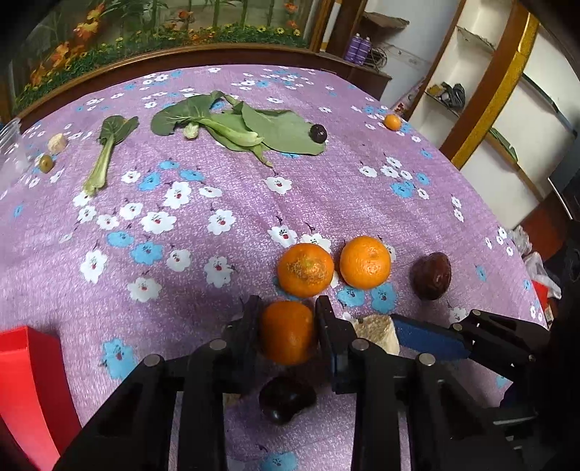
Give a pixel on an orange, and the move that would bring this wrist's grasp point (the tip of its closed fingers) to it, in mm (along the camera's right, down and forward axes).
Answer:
[287, 332], offset (0, 6, -34)

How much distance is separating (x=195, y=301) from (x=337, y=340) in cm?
8.4

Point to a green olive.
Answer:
[46, 163]

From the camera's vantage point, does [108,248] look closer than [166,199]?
Yes

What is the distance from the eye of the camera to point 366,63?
105.6 centimetres

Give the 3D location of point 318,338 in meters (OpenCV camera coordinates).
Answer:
(0.015, 0.046, 0.102)

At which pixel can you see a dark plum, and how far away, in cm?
[318, 133], 23.9 cm

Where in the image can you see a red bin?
(25, 384)

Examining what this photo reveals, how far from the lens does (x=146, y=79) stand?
300mm

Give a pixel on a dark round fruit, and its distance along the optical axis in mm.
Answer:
(286,400), 86 mm

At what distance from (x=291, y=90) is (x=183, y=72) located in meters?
0.239

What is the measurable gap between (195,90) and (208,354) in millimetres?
386

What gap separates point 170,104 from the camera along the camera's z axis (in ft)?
0.804

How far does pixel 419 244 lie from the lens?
19.0 cm

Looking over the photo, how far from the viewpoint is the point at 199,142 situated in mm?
200

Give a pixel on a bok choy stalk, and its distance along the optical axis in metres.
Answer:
(107, 152), 0.163 metres

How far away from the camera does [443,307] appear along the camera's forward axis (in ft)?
0.515

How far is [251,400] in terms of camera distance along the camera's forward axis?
0.097 m

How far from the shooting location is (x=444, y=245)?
7.88 inches

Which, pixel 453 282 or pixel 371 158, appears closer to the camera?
pixel 453 282

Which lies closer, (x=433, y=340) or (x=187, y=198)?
(x=433, y=340)

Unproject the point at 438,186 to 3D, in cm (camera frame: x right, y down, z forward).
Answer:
(22.1, -8.6, 26.9)

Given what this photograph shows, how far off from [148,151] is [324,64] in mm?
1352
